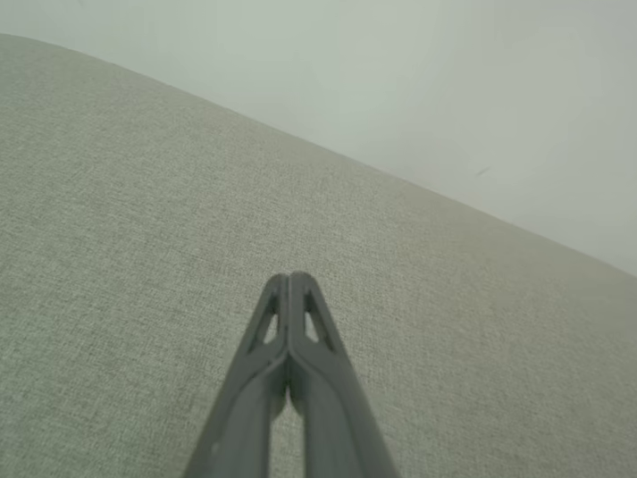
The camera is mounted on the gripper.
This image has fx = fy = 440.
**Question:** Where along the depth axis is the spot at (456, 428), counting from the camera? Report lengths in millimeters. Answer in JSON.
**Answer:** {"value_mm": 212}

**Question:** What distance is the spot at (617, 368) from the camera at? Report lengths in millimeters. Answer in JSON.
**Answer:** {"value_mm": 310}

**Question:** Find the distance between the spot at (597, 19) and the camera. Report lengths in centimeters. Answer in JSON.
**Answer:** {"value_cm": 54.6}

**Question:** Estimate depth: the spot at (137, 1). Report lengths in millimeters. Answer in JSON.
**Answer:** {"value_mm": 542}

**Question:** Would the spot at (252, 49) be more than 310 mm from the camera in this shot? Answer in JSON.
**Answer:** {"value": true}

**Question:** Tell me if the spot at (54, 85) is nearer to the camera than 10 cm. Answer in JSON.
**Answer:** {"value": false}

